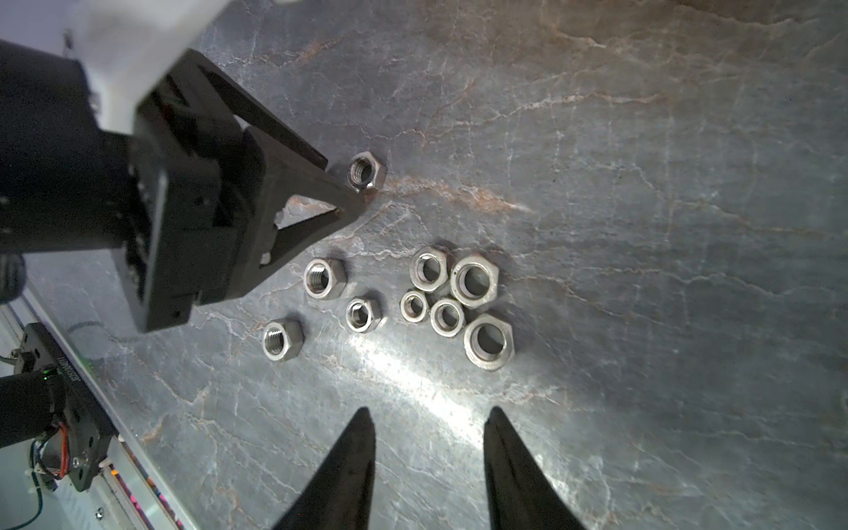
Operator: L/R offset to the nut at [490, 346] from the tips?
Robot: 0.031 m right
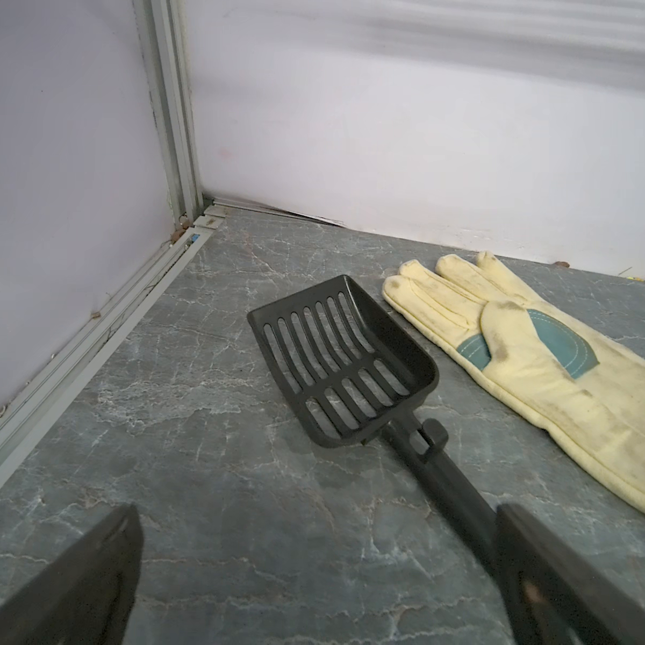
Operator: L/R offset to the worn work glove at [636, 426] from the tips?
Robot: 0.219 m right
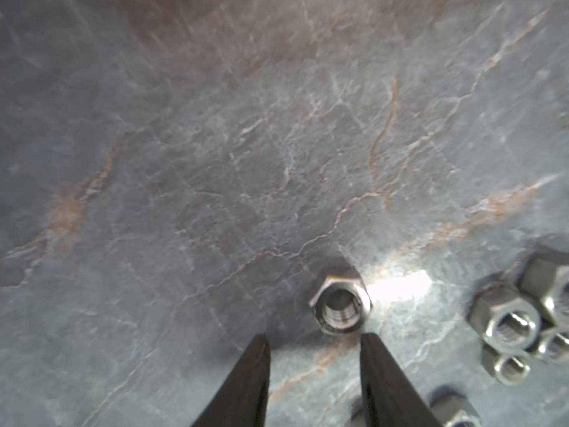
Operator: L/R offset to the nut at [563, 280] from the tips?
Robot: 0.096 m right
